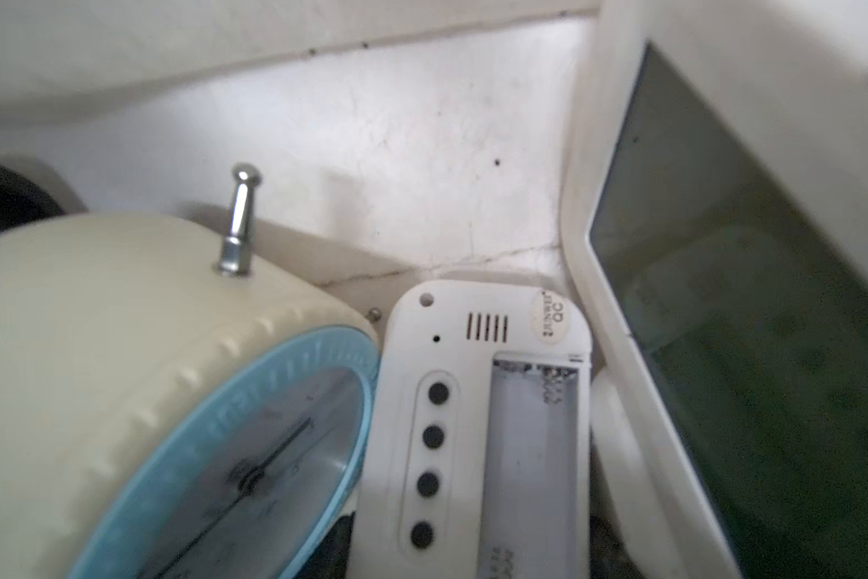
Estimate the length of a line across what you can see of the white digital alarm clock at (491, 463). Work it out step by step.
Physical size: about 5.3 cm
Edge pixels: (363, 463), (589, 463)
Size in the image = 589 - 363 = 226 px
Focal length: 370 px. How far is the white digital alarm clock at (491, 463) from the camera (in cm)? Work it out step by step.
Distance from the camera = focal length * physical size / size in the image = 370 * 5.3 / 226 = 8.7 cm
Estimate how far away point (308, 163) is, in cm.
8.1
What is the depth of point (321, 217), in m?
0.093
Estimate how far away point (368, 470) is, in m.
0.086
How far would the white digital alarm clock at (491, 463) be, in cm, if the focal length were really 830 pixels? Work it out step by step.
Distance from the camera = focal length * physical size / size in the image = 830 * 5.3 / 226 = 19.5 cm
